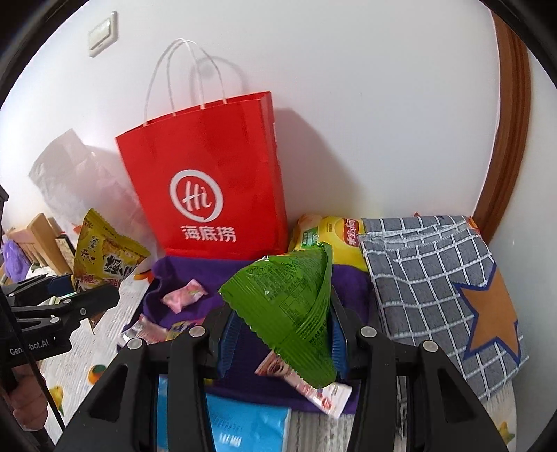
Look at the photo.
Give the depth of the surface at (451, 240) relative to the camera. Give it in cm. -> about 29 centimetres
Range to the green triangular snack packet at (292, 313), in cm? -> about 8 centimetres
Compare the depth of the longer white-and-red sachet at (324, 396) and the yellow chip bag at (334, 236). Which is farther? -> the yellow chip bag
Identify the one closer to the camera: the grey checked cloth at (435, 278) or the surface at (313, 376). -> the surface at (313, 376)
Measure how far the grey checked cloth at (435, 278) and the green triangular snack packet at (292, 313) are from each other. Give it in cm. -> about 31 centimetres
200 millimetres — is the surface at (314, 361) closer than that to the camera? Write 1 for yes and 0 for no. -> 1
